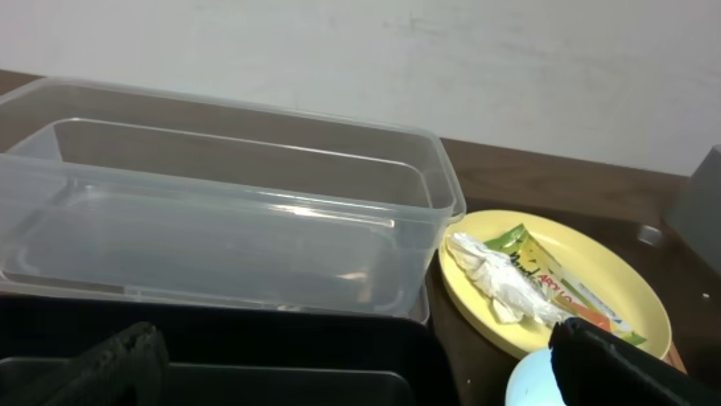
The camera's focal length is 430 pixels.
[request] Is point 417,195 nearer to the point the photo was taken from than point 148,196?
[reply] No
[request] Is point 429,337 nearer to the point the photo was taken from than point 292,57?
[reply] Yes
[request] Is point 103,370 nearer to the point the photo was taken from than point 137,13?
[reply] Yes
